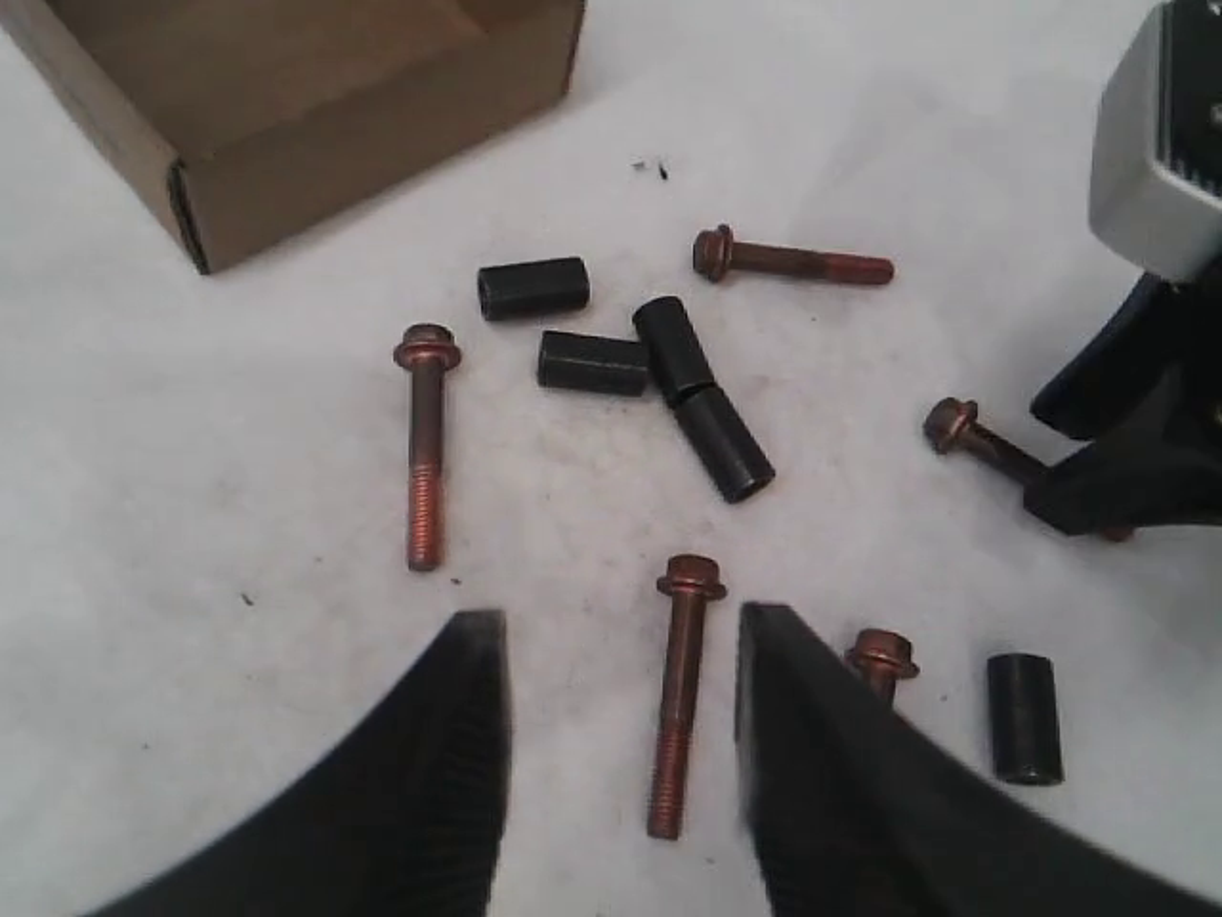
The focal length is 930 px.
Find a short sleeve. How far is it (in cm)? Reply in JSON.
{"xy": [533, 289], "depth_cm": 28.7}
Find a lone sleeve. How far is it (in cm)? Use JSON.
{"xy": [1022, 717], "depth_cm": 25.8}
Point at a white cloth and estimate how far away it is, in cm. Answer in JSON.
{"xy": [251, 499], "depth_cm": 25.5}
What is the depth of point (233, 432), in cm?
26.1
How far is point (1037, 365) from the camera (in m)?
0.328
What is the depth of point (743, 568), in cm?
27.6
